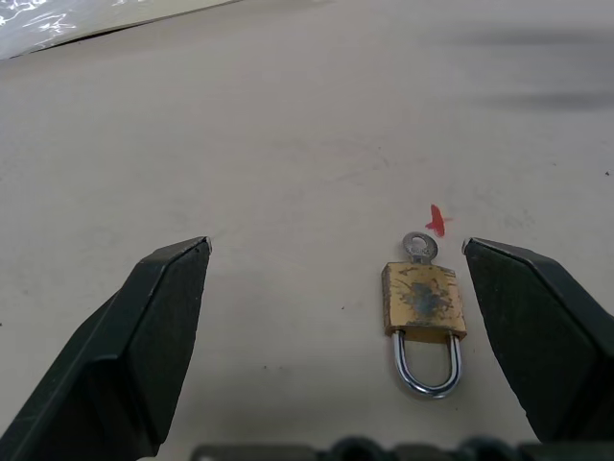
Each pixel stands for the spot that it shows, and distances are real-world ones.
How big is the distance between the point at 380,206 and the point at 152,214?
0.284 feet

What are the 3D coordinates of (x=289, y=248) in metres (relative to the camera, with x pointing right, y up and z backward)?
(-0.006, -0.006, -0.133)

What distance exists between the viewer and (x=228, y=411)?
0.311 feet

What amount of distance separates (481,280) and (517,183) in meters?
0.089

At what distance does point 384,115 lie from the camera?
0.191 m

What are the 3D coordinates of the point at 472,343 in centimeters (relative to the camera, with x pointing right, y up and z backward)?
(4.9, -3.3, -11.2)

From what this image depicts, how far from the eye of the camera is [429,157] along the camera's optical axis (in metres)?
0.172

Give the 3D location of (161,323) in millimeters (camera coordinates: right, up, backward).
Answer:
(-27, -17, -70)

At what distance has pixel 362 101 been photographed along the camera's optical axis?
0.649ft

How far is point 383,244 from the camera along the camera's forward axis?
0.137m

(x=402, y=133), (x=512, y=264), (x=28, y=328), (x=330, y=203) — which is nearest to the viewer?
(x=512, y=264)

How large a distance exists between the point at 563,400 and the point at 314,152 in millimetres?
129

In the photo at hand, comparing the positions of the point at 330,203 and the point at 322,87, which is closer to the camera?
the point at 330,203

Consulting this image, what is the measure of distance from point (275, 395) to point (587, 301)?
0.074 metres

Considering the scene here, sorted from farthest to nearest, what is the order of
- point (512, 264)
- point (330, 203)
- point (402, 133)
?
point (402, 133) > point (330, 203) > point (512, 264)

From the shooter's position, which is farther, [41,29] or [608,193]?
[41,29]

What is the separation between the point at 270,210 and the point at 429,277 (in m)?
0.062

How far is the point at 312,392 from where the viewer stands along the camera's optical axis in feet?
0.332

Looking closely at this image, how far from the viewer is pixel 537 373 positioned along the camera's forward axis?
72mm

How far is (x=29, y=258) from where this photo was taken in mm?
124

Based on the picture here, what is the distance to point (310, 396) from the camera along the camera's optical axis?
0.330ft

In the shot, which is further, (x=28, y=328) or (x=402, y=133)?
(x=402, y=133)

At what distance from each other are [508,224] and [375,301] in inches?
2.64
